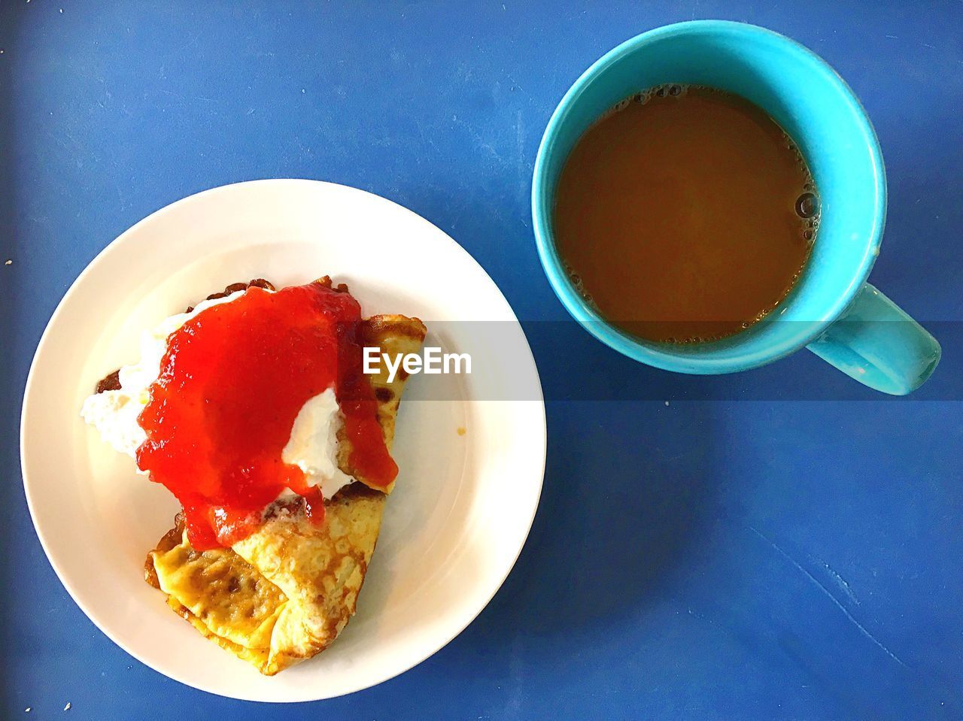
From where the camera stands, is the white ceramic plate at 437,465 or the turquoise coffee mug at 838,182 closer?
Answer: The turquoise coffee mug
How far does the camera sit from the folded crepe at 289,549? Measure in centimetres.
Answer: 34.3 cm
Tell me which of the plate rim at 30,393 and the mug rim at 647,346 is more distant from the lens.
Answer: The plate rim
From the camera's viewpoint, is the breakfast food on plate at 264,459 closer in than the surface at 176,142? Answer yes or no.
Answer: Yes
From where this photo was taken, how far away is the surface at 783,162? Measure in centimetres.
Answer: 32.5 cm
